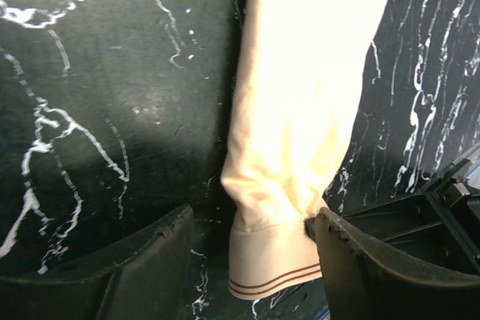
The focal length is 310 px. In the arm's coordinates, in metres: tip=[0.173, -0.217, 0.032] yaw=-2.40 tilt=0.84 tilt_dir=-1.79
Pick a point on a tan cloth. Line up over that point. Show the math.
Tan cloth: pixel (308, 37)
Going straight down, the gripper lands at: (243, 206)
Gap right in the picture: about 0.043 m
Gap up in the picture: about 0.076 m
Picture right, in the arm's axes = (cos(yaw), sin(yaw)) = (cos(-2.40), sin(-2.40)) = (-0.737, -0.675)
Picture up, in the arm's axes = (-sin(yaw), cos(yaw)) = (0.675, -0.737)
Move = gap right * picture right + gap up * picture up = 0.043 * (-0.737, -0.675) + 0.076 * (0.675, -0.737) = (0.020, -0.085) m
New position = tip + move = (0.173, -0.217) + (0.020, -0.085) = (0.193, -0.302) m
Length of the move = sqrt(0.020^2 + (-0.085)^2) = 0.087 m
Lined up before moving (within 0.02 m)? 0.087 >= 0.02, so no
